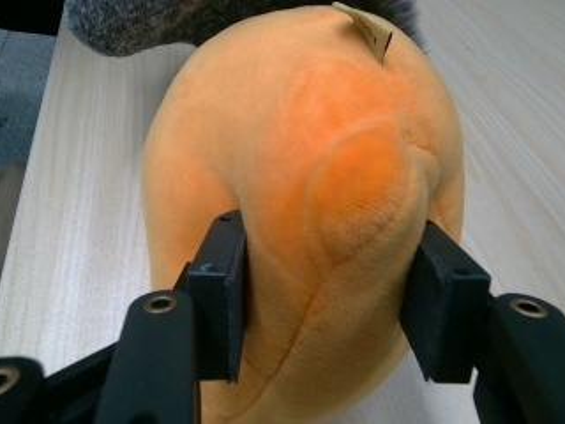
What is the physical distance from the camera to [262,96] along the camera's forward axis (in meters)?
0.08

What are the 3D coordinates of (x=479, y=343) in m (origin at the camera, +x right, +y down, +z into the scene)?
(0.037, 0.024, 0.071)

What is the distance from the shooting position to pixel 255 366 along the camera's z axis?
3.40 inches

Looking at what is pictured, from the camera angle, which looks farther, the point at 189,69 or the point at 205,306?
the point at 189,69

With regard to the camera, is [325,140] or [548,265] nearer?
[325,140]

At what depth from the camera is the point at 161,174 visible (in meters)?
0.10

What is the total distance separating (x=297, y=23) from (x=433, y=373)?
0.264 feet

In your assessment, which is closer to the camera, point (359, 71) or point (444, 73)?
point (359, 71)

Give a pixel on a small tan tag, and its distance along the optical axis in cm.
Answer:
(371, 30), 8.6 cm

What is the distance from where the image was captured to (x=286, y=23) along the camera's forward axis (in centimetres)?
9.0

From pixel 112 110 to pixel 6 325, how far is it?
140 millimetres

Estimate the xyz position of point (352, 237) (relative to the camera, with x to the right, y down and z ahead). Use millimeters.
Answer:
(13, 5, 72)

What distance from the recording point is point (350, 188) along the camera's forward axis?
70mm

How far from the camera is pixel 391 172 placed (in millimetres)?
70

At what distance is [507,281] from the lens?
7.63 inches

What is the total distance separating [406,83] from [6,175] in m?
0.34

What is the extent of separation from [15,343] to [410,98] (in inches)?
6.56

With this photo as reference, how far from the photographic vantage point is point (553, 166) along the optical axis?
0.26 meters

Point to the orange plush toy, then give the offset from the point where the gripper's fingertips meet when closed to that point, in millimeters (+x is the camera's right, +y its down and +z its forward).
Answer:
(323,204), offset (-1, -8, -41)
